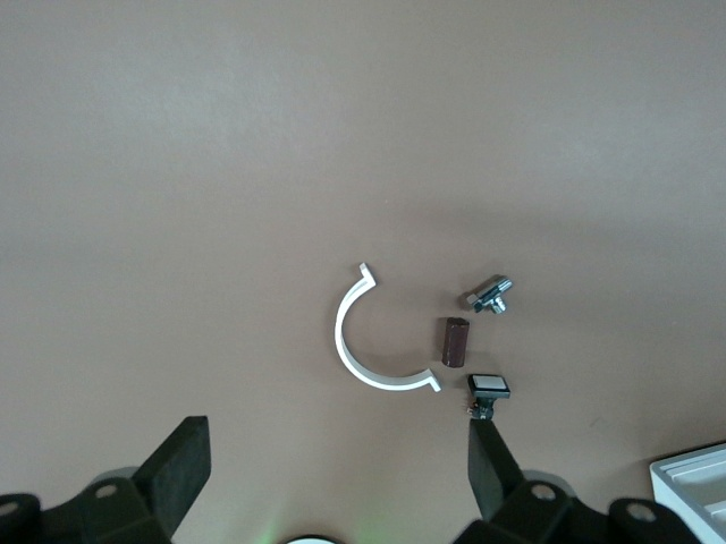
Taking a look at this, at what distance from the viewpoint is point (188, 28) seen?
489 mm

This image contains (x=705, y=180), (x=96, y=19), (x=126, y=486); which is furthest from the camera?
(x=705, y=180)

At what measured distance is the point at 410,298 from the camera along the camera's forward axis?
57.9 cm

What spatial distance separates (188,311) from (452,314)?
34.8 centimetres

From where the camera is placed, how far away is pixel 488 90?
51.2 centimetres

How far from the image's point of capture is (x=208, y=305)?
576mm

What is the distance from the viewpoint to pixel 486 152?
0.53m

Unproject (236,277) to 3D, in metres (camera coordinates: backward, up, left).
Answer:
(-0.567, 0.000, 0.168)

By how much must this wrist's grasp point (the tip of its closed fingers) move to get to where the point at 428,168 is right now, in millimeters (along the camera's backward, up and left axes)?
(-370, 194, -85)

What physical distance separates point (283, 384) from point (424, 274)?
0.811 feet

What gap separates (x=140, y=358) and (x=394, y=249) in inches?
14.75

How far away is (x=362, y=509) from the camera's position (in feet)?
2.19

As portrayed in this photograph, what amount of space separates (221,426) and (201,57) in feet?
1.58

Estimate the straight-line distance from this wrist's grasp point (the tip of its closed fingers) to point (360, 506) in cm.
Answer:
57.8

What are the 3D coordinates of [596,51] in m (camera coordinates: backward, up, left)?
(-0.503, 0.260, -0.265)

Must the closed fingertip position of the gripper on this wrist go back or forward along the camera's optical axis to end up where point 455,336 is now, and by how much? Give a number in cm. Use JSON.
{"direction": "forward", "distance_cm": 40.4}

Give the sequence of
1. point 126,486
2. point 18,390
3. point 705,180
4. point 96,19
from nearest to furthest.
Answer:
1. point 126,486
2. point 96,19
3. point 705,180
4. point 18,390

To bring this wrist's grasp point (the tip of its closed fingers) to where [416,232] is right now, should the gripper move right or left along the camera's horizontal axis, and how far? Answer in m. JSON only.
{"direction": "right", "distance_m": 0.074}

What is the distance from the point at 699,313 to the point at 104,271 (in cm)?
79.2

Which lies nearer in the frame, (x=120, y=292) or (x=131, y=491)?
(x=131, y=491)

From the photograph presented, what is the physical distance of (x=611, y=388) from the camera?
24.43 inches

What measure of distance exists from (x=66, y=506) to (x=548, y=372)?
1.994 ft

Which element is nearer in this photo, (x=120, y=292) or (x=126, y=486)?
(x=126, y=486)

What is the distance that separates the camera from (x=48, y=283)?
56.4 cm

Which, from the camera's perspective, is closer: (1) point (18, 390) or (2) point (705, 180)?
(2) point (705, 180)

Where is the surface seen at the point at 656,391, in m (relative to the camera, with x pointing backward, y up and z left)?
(-0.623, -0.164, -0.414)

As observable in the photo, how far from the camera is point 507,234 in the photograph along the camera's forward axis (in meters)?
0.56
